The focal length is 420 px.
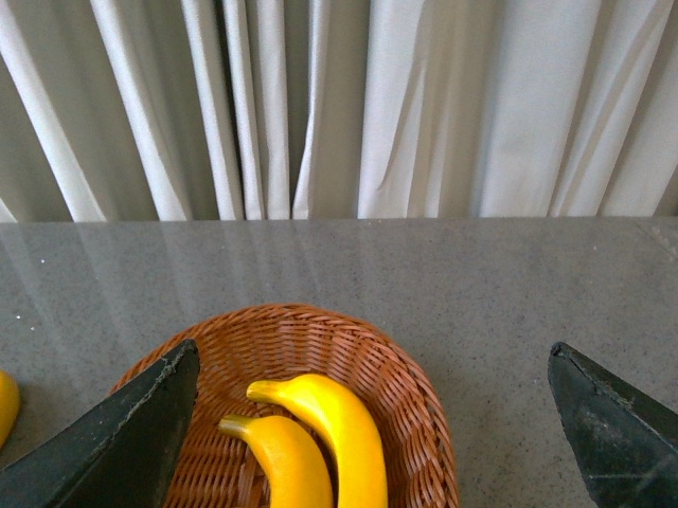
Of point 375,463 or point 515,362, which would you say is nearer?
point 375,463

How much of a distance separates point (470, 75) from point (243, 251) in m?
0.376

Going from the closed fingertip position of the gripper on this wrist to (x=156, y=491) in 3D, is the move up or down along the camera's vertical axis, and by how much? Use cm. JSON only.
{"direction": "down", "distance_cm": 2.3}

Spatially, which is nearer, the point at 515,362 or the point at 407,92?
the point at 515,362

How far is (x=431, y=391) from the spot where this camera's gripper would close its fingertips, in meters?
0.211

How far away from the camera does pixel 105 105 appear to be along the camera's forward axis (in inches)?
23.47

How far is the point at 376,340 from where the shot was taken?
1.104 ft

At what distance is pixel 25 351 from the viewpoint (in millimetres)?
424

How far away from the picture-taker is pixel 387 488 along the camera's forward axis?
0.853ft

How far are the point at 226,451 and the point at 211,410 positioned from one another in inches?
1.52

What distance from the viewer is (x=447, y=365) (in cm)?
40.0

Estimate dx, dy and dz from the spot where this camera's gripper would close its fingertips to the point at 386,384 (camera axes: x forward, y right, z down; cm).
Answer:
(22.6, 2.9, 7.5)

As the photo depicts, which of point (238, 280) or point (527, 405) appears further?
point (238, 280)

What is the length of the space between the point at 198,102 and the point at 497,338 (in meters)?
0.487

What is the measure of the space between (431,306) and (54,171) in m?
0.568

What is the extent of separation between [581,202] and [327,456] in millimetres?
541

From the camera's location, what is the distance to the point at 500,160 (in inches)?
23.14

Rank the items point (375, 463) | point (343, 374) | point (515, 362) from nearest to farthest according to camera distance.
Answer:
1. point (375, 463)
2. point (343, 374)
3. point (515, 362)

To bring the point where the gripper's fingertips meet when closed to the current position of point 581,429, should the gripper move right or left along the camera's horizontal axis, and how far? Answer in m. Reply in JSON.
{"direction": "right", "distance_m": 0.043}

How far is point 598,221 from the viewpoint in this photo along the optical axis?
630 mm

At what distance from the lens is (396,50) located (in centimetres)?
49.5

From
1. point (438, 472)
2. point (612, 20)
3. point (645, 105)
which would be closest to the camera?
point (438, 472)

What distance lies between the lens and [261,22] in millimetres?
492

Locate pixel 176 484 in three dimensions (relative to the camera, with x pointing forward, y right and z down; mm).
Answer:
(298, -116, 161)

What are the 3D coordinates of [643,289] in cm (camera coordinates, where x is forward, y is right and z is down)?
(49.0, 35.8, 3.6)

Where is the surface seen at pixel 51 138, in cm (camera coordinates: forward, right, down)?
(57.9, -39.8, -16.7)

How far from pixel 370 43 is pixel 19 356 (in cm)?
52.0
